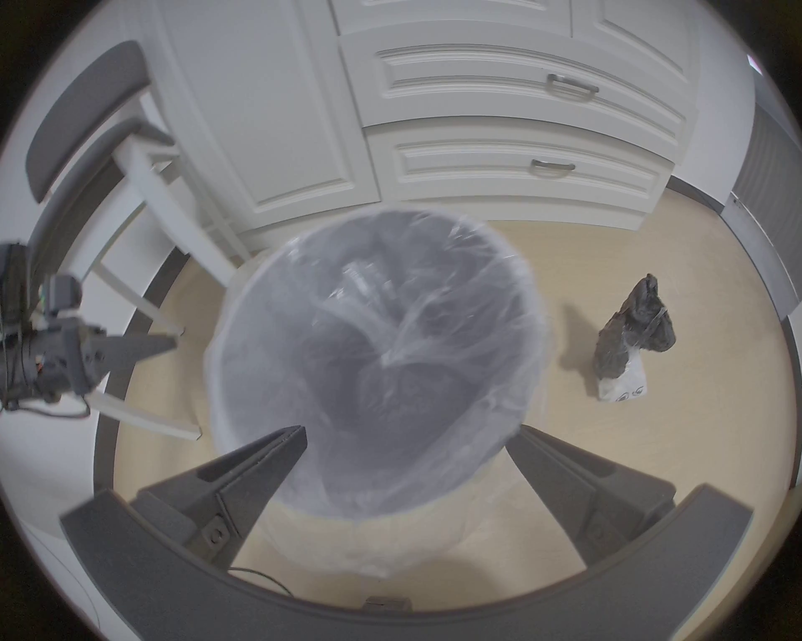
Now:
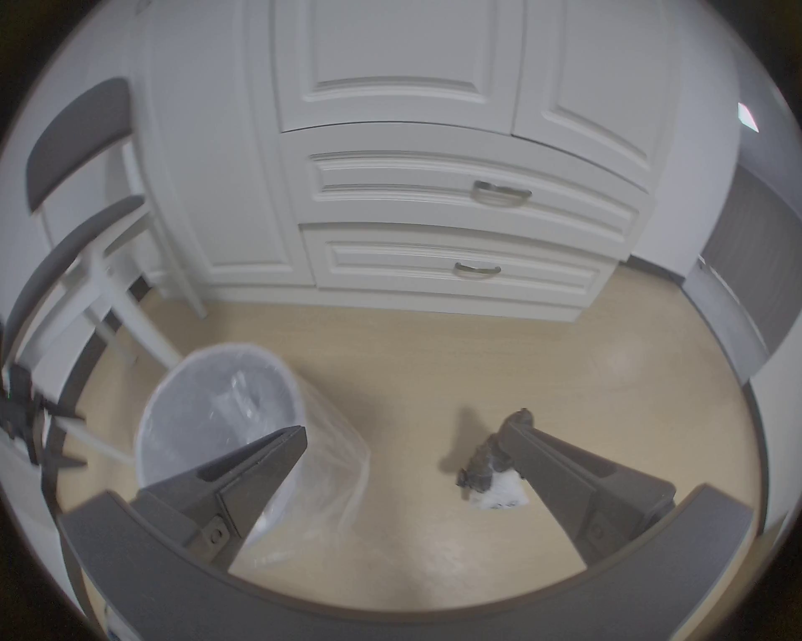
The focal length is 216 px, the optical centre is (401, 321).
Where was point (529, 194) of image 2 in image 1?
[596, 90]
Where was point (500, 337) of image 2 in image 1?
[578, 241]
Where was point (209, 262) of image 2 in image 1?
[253, 202]
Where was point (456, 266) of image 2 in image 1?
[533, 163]
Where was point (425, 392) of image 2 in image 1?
hidden
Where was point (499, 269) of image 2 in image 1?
[573, 166]
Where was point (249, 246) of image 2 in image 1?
[302, 168]
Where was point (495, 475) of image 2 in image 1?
[631, 351]
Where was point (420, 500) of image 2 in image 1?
[548, 402]
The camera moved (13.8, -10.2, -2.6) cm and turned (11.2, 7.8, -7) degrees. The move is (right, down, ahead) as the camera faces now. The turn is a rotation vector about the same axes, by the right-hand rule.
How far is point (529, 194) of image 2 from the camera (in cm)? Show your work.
In image 1: (596, 90)
Lens distortion: too large to triangulate
Depth ≈ 32.0 cm
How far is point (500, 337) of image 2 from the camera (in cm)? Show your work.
In image 1: (578, 241)
Lens distortion: too large to triangulate
Depth ≈ 55.8 cm
